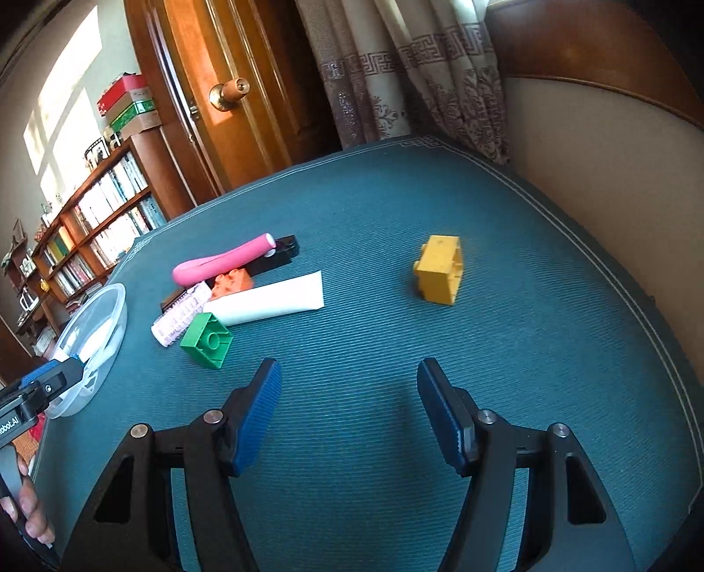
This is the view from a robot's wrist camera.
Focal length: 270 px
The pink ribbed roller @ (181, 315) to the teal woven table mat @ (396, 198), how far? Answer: 25.2cm.
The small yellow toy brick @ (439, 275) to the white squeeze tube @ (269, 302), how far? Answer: 12.2cm.
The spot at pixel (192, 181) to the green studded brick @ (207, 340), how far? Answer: 128.3cm.
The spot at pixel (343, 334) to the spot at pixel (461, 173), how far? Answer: 26.3cm.
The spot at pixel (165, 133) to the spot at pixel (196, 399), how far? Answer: 135.8cm.
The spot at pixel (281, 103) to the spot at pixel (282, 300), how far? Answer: 68.3cm.
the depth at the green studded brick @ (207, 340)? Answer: 17.2cm.
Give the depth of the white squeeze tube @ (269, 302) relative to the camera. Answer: 19.6cm.
